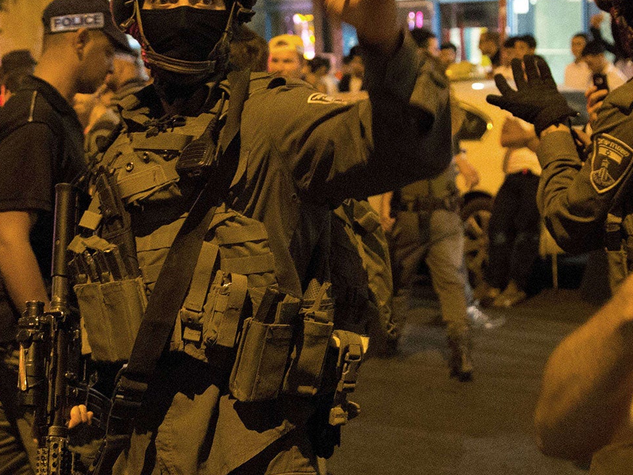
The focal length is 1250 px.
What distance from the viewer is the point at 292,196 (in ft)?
9.57

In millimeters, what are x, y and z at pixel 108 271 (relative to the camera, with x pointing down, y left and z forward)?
(82, 502, 3095)

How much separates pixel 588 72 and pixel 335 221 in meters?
10.2

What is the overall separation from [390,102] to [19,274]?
221 centimetres

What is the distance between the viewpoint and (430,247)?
8629 millimetres

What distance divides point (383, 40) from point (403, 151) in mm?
271

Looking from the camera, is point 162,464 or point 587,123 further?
point 587,123

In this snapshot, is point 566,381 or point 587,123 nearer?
point 566,381

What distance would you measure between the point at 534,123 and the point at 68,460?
1.74 metres

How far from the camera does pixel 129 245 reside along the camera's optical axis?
3.09 m

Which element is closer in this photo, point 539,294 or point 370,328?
point 370,328

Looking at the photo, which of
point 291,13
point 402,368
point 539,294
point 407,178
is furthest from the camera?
point 291,13

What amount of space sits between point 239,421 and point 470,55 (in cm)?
1897

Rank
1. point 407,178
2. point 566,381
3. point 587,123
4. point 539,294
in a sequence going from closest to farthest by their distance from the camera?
point 566,381, point 407,178, point 587,123, point 539,294

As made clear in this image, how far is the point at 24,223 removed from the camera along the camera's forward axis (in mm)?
4337

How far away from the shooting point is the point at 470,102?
36.9 ft

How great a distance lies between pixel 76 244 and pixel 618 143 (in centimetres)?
148

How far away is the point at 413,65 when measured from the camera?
7.73ft

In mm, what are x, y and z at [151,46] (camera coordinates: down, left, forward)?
(-463, 398, 3073)

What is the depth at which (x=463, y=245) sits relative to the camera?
9.55 metres

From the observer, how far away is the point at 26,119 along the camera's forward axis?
439 cm

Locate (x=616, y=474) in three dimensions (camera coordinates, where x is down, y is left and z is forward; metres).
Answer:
(0.66, -0.83, 3.41)

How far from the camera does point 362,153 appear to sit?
2.61m
